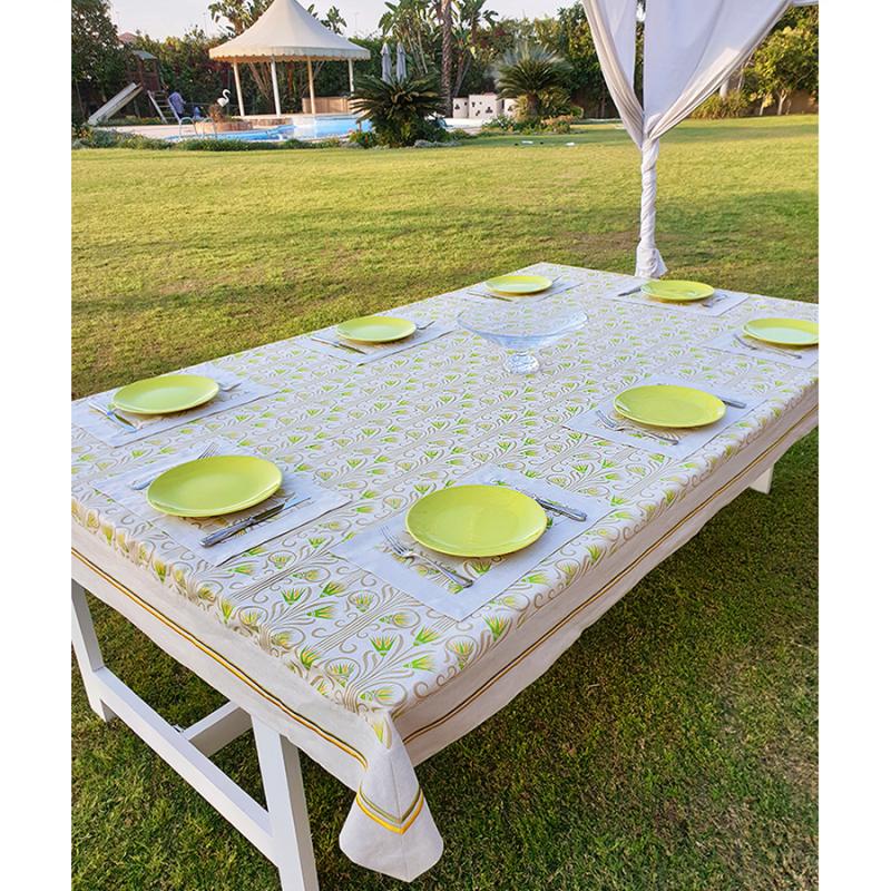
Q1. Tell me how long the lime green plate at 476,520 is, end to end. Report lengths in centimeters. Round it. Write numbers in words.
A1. Twenty-six centimetres.

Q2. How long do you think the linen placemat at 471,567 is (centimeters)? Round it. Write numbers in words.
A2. Fifty centimetres.

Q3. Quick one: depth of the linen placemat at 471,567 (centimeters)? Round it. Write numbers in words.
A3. One hundred ninety-one centimetres.

